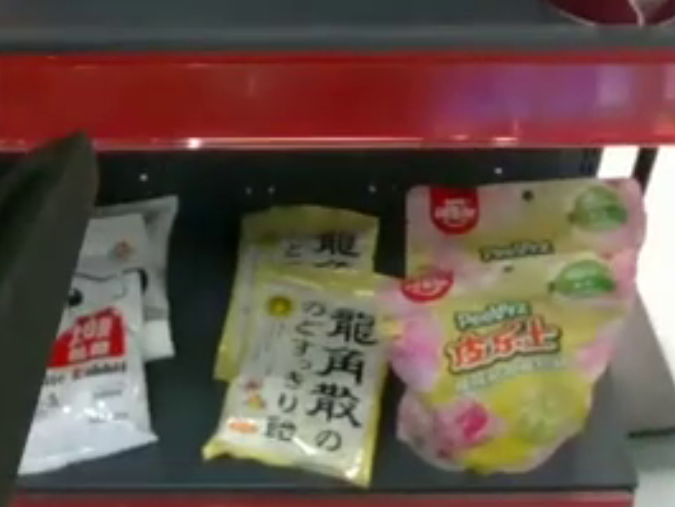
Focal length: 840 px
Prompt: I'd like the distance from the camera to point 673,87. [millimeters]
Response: around 338 mm

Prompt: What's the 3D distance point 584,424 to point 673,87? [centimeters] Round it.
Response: around 44 cm

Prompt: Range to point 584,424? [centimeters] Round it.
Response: around 71 cm

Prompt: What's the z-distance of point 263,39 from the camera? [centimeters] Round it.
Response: around 33 cm

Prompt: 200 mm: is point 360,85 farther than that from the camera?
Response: yes

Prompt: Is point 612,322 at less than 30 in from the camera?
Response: yes

